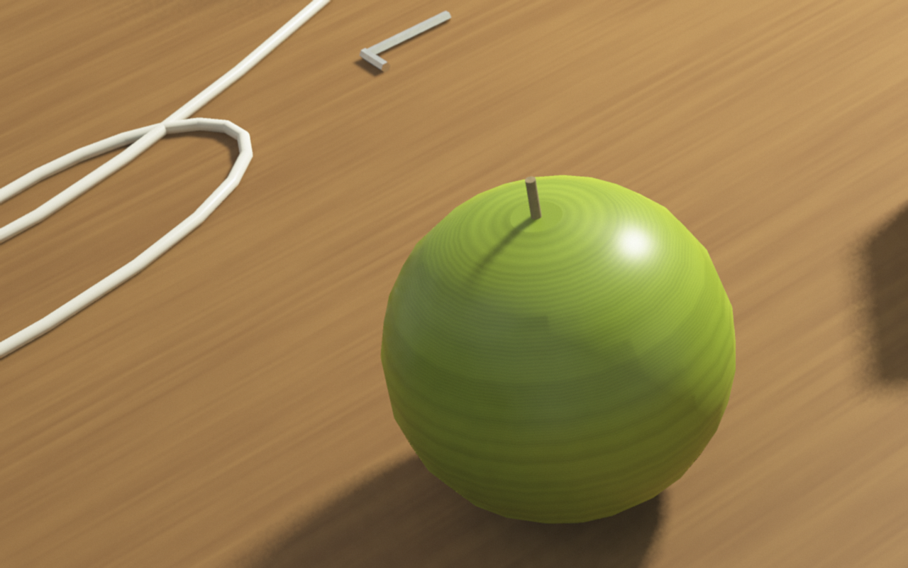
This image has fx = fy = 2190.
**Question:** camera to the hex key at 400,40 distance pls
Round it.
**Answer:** 73 cm

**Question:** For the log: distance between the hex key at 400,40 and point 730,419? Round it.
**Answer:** 23 cm

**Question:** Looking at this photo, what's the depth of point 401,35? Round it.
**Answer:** 73 cm

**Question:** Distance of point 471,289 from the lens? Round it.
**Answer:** 49 cm

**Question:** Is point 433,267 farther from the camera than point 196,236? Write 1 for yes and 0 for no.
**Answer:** 0

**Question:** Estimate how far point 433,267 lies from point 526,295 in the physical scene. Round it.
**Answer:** 3 cm

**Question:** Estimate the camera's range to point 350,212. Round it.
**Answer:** 65 cm

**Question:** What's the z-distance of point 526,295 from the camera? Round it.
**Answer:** 48 cm

